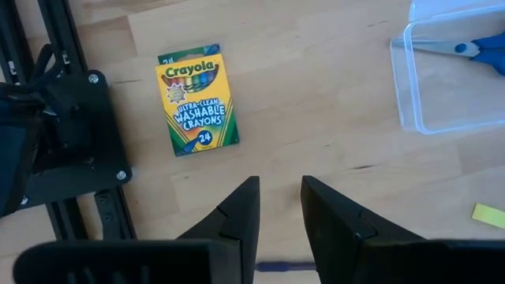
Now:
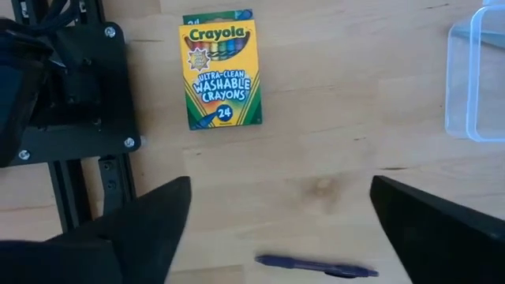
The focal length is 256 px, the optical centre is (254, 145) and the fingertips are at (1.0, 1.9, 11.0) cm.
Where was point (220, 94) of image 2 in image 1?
[199, 121]
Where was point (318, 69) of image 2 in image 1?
[283, 89]
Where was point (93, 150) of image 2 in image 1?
[88, 187]
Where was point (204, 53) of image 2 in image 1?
[180, 87]
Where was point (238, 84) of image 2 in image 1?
[214, 110]
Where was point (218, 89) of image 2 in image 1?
[197, 117]
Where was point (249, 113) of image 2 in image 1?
[227, 135]
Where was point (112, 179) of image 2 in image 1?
[109, 211]
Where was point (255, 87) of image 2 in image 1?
[229, 112]
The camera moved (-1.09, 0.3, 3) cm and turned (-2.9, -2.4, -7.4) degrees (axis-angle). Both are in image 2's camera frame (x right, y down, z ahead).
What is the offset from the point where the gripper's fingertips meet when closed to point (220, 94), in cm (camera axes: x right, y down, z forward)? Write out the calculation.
In image 1: (199, 121)
Lens distortion: small
Without the rotation = (199, 121) rotated by (2.9, 2.4, 7.4) degrees = (214, 102)
Disparity in y = 102 - 94 = 8 px, too small to triangulate
Depth: about 24.7 cm
Right of the camera = (x - centre x) * depth / focal length = (220 - 254) * 24.7 / 256 = -3.3 cm
Down from the camera = (y - centre y) * depth / focal length = (94 - 145) * 24.7 / 256 = -4.9 cm
From the fingertips = (right, down, depth) - fingertips = (-3.3, -4.9, 24.7) - (1.0, 1.9, 11.0) = (-4.3, -6.8, 13.7) cm
Would closing now pinch that exact spot? no
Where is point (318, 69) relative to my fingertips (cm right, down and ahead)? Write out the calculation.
In image 1: (283, 89)
Lens distortion: small
Without the rotation = (283, 89) rotated by (2.9, 2.4, 7.4) degrees = (302, 80)
Disparity in x = 302 - 318 = -16 px
Pixels from centre = 302 - 254 = 48 px
Depth = (focal length * move right - pixels from centre * move ahead) / disparity = (256 * (-1.09) - 48 * 3) / (-16) = (-279.04 - 144) / (-16) = -423.04 / (-16) = 26.4 cm
Right of the camera = (x - centre x) * depth / focal length = (318 - 254) * 26.4 / 256 = 6.6 cm
Down from the camera = (y - centre y) * depth / focal length = (69 - 145) * 26.4 / 256 = -7.8 cm
From the fingertips = (right, down, depth) - fingertips = (6.6, -7.8, 26.4) - (1.0, 1.9, 11.0) = (5.6, -9.7, 15.4) cm
Would closing now pinch that exact spot? no
